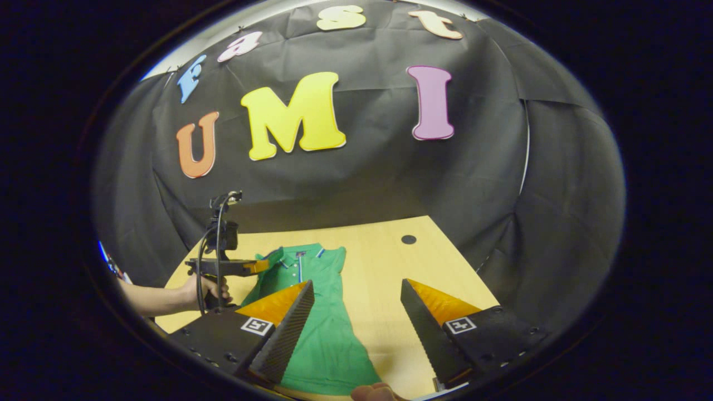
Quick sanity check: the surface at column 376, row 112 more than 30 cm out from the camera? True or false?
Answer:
true
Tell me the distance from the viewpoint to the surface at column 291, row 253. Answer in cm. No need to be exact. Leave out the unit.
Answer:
57
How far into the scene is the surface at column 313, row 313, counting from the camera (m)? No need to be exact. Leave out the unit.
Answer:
0.35
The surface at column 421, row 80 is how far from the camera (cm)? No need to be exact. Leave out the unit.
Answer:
41
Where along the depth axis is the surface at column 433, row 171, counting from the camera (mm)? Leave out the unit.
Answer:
586
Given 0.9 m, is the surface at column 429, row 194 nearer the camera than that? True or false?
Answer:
true
